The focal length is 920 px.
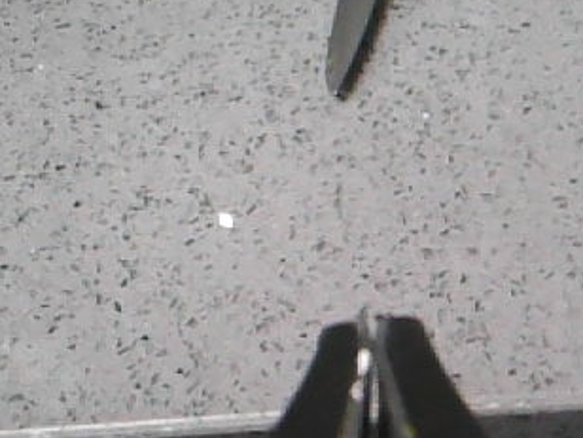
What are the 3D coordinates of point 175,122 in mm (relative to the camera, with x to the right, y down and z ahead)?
(-32, -27, 259)

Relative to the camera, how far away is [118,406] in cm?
21.7

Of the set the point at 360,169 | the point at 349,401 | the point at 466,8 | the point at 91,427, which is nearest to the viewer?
the point at 349,401

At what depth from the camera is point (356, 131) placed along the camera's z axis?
9.67 inches

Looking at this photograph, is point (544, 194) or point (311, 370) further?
point (544, 194)

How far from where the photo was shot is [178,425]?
0.697 ft

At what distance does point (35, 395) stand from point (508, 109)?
5.32 inches

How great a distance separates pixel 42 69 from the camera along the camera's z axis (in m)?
0.28

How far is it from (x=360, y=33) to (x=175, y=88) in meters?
0.06

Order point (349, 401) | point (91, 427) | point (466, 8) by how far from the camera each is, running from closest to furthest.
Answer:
point (349, 401) < point (91, 427) < point (466, 8)

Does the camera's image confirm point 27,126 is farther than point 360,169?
Yes

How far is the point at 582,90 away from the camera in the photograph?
0.24 metres

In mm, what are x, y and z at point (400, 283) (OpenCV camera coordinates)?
(26, 15, 220)

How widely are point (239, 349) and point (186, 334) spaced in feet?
0.04

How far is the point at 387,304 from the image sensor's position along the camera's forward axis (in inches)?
8.57

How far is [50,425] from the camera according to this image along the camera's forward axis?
21.8cm

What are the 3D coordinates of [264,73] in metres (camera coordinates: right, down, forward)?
(-0.008, -0.042, 0.263)

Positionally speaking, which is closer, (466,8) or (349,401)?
(349,401)

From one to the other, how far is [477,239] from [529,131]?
0.114 feet

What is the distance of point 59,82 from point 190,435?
0.12 meters

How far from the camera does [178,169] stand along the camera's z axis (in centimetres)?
25.0

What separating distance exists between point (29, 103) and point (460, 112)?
12.4 centimetres

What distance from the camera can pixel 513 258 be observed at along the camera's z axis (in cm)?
21.7
